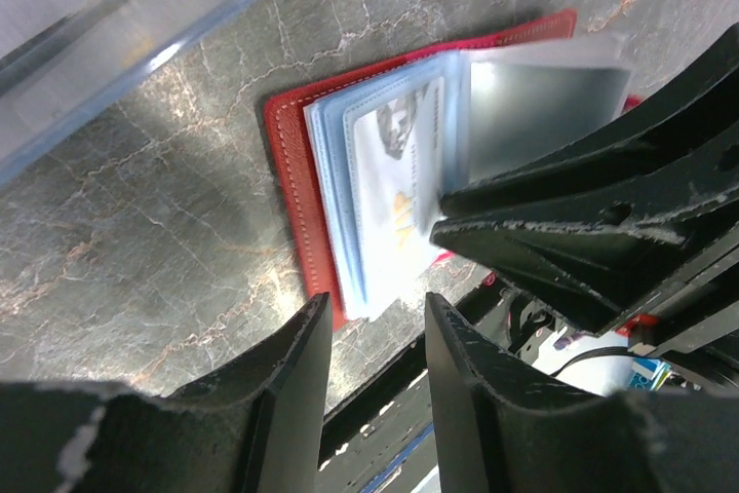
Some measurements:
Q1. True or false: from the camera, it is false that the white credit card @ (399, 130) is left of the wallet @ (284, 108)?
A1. true

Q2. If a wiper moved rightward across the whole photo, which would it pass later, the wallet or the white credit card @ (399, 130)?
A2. the white credit card

